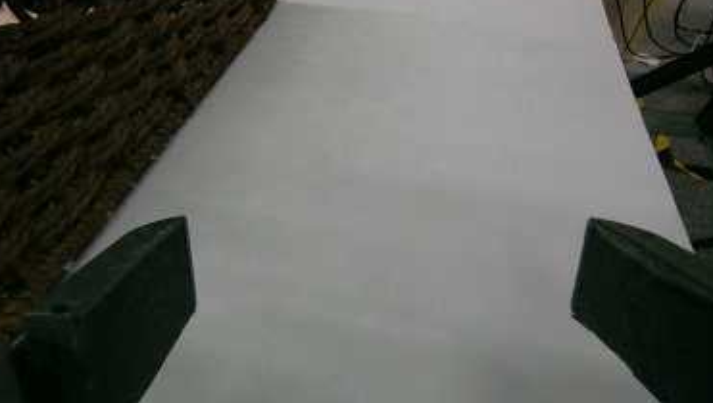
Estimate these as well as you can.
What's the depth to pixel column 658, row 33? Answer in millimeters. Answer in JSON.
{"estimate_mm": 1342}
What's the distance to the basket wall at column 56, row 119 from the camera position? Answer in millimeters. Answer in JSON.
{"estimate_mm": 176}
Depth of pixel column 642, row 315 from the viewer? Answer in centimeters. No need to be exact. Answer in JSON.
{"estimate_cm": 7}
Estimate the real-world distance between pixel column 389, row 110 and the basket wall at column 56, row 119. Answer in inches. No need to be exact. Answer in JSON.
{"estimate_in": 7}
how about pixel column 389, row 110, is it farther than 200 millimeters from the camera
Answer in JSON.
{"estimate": true}
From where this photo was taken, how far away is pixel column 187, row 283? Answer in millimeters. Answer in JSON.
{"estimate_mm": 89}
